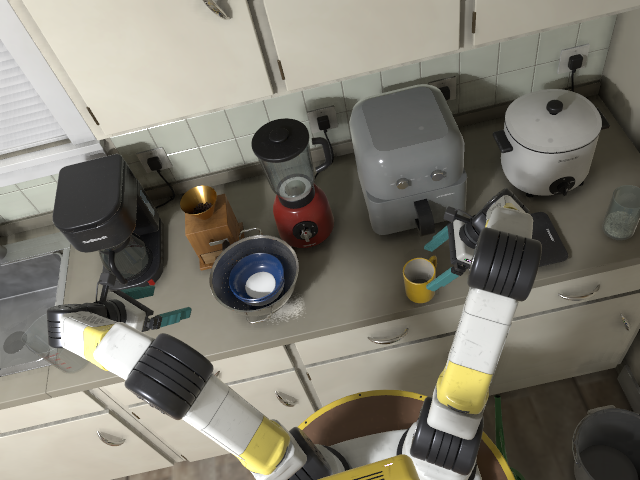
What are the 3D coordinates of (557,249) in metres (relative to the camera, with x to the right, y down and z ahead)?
(0.625, 0.025, 1.561)

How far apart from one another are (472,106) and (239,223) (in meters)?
0.815

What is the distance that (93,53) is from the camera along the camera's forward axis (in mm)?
1170

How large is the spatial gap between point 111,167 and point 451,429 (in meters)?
1.097

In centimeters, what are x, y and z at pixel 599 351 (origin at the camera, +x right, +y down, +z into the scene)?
(95.2, 38.0, 202.2)

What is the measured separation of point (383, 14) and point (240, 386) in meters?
1.136

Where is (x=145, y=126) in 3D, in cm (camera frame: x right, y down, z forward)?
(-39.7, -25.8, 135.1)

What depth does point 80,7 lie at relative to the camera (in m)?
1.094

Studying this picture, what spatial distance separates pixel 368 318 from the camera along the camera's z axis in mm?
1555

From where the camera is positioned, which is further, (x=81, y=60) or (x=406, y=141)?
(x=406, y=141)

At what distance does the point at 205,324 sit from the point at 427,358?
699 mm

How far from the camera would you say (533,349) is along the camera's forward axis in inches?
75.70

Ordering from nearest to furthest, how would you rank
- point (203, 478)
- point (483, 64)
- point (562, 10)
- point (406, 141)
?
point (562, 10), point (406, 141), point (483, 64), point (203, 478)

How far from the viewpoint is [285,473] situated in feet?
3.539

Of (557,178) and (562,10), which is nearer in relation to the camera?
(562,10)

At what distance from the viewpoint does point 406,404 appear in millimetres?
1410

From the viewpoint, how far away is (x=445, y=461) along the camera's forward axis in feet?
3.645

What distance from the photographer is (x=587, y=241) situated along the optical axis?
5.187 ft

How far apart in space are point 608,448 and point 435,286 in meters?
1.186

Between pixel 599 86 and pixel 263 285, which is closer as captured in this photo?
pixel 263 285

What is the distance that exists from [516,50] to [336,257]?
796 millimetres

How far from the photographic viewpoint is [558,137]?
1.542 metres

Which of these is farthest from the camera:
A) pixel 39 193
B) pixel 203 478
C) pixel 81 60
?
pixel 203 478
